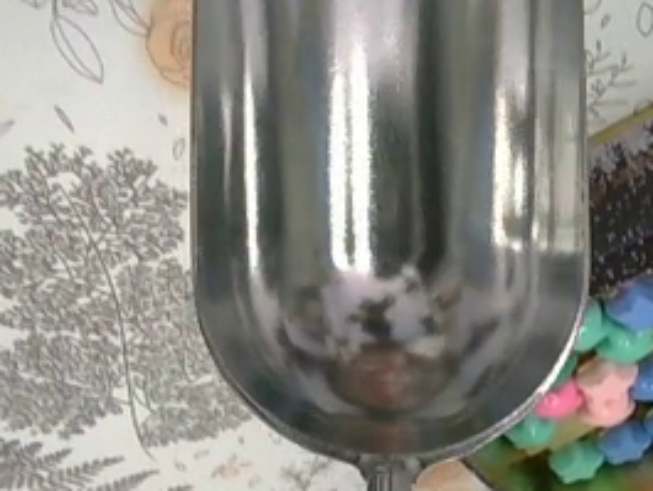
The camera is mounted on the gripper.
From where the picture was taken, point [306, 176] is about 0.12 m away.
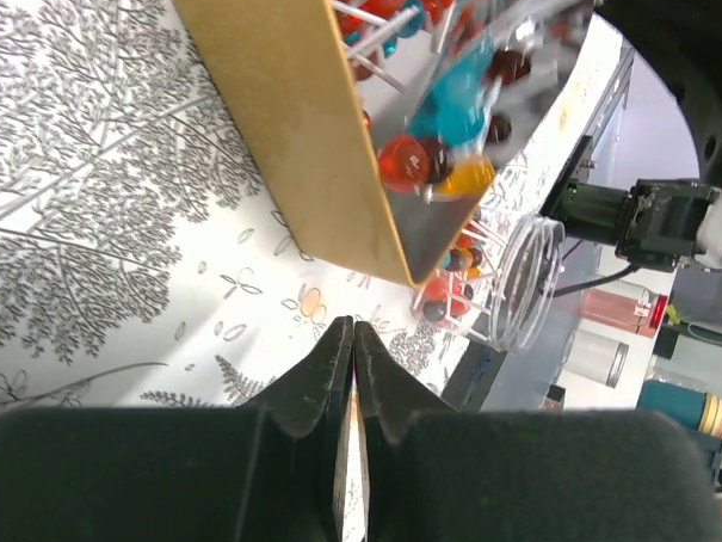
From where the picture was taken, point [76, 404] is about 0.13 m away.
